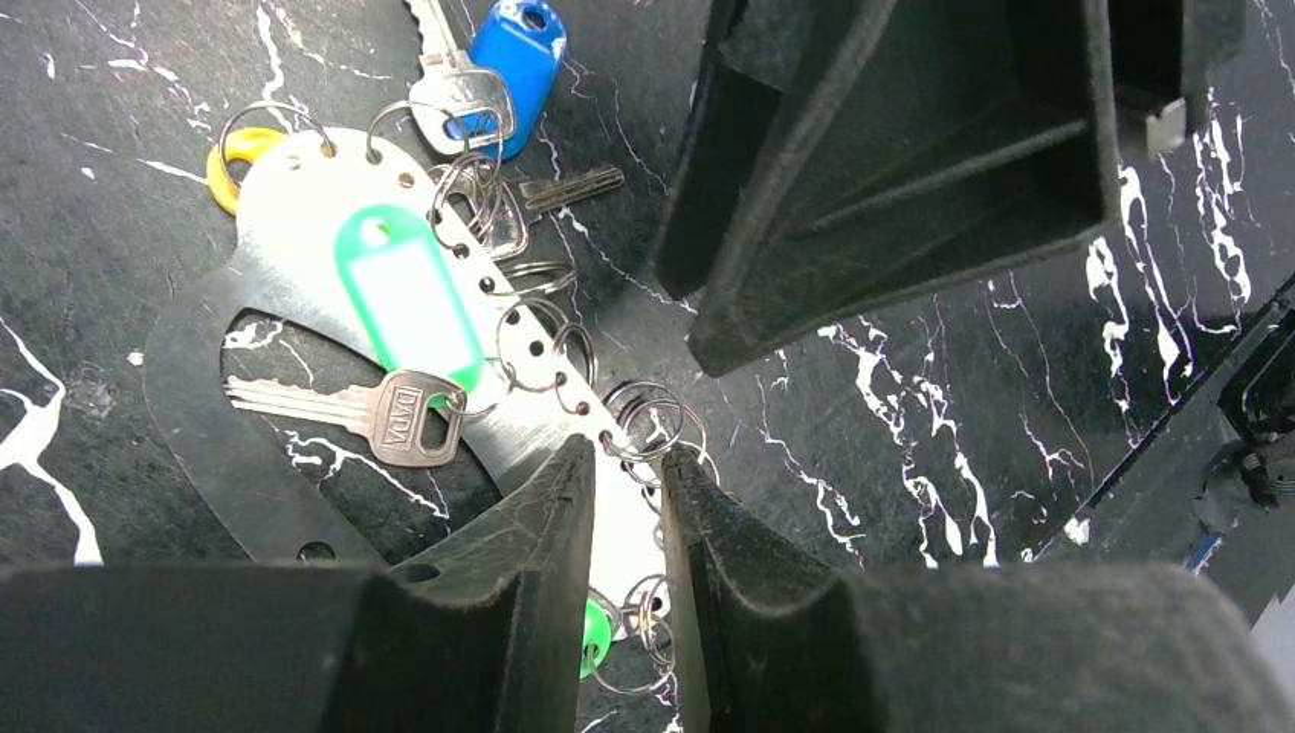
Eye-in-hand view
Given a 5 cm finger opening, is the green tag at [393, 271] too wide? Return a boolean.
False
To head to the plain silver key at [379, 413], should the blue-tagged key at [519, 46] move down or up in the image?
Down
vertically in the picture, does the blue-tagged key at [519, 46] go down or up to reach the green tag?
Down
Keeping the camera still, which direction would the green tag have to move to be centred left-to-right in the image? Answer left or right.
Right
